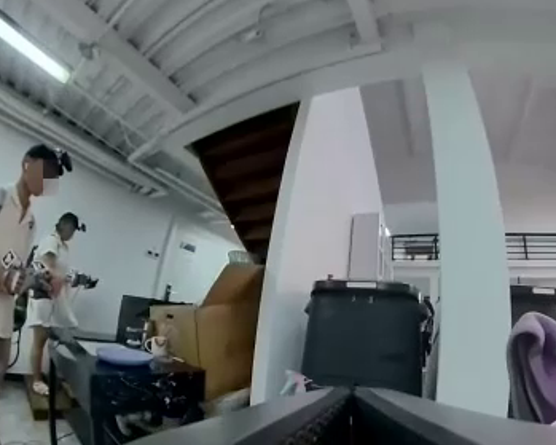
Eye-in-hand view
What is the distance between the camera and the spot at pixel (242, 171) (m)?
2.62 metres
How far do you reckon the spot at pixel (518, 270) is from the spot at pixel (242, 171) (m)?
5.97 metres
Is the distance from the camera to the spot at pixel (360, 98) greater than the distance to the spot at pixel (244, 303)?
Yes
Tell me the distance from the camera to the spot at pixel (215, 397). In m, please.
1.01 metres
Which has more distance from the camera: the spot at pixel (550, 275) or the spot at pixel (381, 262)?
The spot at pixel (550, 275)
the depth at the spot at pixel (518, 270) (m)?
3.63 metres
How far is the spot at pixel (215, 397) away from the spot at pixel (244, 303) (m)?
0.50 metres
